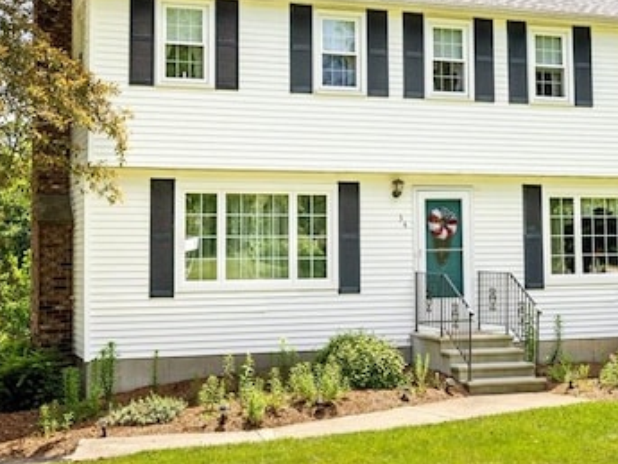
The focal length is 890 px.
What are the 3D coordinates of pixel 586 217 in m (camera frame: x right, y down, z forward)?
(4.73, -0.24, 14.86)

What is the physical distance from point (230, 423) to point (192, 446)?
1.29 meters

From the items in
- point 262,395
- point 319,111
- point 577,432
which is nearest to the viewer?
point 577,432

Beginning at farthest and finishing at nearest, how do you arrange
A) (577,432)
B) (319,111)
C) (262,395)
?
(319,111) → (262,395) → (577,432)

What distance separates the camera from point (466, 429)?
9.76 metres

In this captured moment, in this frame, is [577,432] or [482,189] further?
[482,189]

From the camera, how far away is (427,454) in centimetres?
882

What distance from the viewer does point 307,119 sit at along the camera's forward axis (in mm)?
13462

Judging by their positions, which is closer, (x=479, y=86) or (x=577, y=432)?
(x=577, y=432)

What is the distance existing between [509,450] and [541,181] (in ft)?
22.3

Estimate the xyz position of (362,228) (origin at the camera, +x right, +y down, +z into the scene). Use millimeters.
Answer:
(845, -59, 13861)

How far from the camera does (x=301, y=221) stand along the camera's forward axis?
44.9ft

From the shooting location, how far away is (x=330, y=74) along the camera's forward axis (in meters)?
13.7

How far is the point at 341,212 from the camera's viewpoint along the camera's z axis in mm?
13754

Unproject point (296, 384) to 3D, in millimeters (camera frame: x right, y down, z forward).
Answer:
(-154, 1960, 11639)

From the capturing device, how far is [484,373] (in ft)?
41.2

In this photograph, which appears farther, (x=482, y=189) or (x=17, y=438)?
(x=482, y=189)

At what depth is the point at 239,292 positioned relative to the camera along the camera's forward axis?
13.3 metres

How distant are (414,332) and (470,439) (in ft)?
15.5

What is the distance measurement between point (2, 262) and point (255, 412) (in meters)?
5.25

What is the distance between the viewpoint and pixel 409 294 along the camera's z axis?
14.1m

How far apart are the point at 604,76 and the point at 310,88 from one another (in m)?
5.19

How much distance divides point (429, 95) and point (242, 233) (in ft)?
12.1
